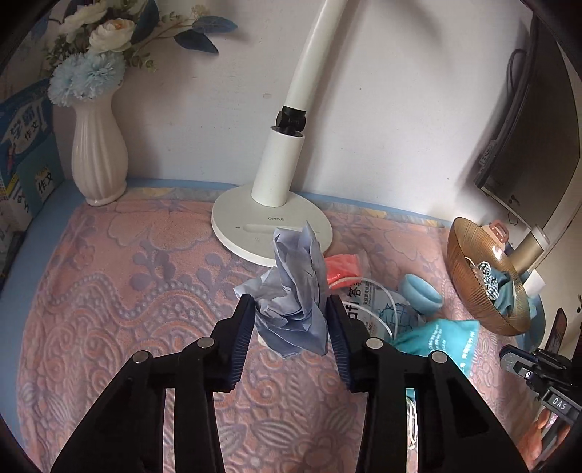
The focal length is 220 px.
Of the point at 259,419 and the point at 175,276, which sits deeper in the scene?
The point at 175,276.

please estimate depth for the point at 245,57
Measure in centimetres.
20.7 centimeters.

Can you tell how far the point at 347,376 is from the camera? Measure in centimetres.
6.9 centimeters.

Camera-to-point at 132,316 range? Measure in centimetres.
15.3 centimeters.

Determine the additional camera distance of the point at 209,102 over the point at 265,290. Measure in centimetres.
13.2 centimeters.

